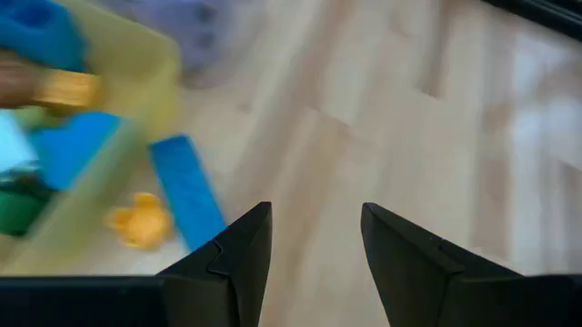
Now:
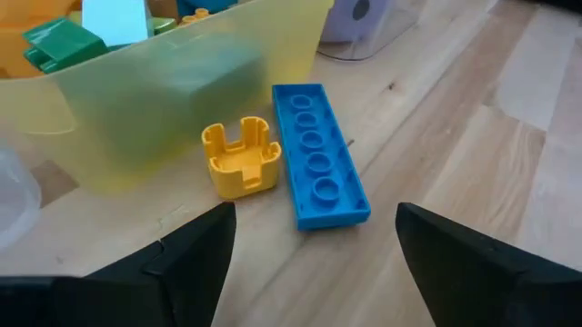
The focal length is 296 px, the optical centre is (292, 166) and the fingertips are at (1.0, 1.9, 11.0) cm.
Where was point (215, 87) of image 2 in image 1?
[107, 182]
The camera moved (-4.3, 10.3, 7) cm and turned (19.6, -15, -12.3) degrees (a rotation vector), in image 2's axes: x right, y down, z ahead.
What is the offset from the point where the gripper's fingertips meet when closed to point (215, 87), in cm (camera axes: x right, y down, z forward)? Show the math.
Match in image 1: (107, 182)
Lens distortion: small
Without the rotation = (107, 182) rotated by (-19.6, 15, 12.3) degrees = (185, 250)
Parallax in y = 250 - 87 = 163 px
Pixels from centre = 250 - 166 = 84 px
Depth = (focal length * move down - pixels from centre * move ahead) / parallax = (296 * 10.3 - 84 * 7) / 163 = (3048.8 - 588) / 163 = 2460.8 / 163 = 15.1 cm
Right of the camera = (x - centre x) * depth / focal length = (215 - 292) * 15.1 / 296 = -3.9 cm
Down from the camera = (y - centre y) * depth / focal length = (87 - 166) * 15.1 / 296 = -4.0 cm
From the fingertips = (right, down, depth) - fingertips = (-3.9, -4.0, 15.1) - (1.0, 1.9, 11.0) = (-4.9, -5.9, 4.1) cm
Between the fingers? no
